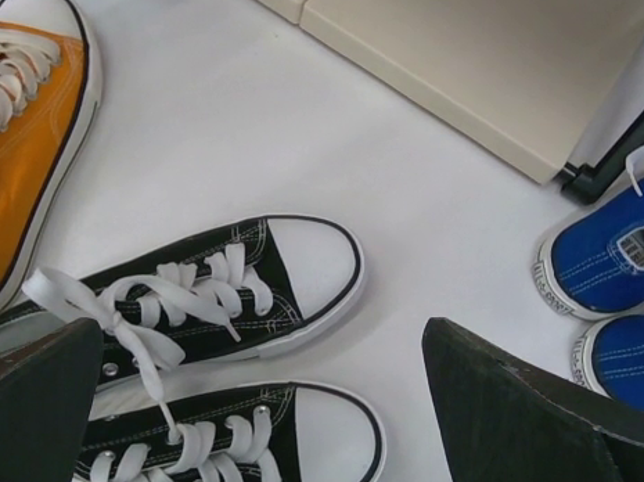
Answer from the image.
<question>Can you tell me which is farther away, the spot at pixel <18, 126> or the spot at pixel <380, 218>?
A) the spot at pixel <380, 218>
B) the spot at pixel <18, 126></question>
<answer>A) the spot at pixel <380, 218></answer>
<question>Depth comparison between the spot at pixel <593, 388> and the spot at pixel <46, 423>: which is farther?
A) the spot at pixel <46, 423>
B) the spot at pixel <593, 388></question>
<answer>B) the spot at pixel <593, 388></answer>
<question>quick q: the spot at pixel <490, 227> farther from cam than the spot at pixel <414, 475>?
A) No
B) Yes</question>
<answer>B) Yes</answer>
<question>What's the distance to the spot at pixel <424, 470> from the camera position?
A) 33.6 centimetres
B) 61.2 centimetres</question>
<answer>A) 33.6 centimetres</answer>
